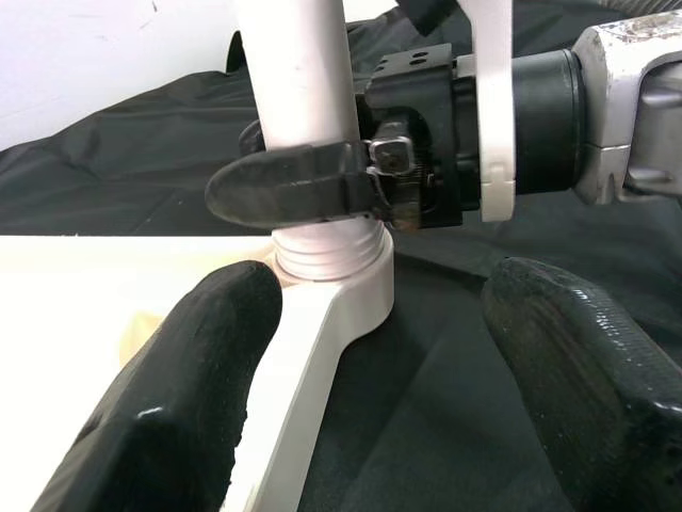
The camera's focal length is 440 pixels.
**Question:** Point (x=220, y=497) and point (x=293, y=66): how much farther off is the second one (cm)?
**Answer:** 7.3

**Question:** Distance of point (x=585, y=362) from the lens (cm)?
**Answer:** 6.4

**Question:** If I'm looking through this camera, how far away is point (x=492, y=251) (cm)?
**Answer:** 25.9

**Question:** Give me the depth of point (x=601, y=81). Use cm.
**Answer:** 12.2

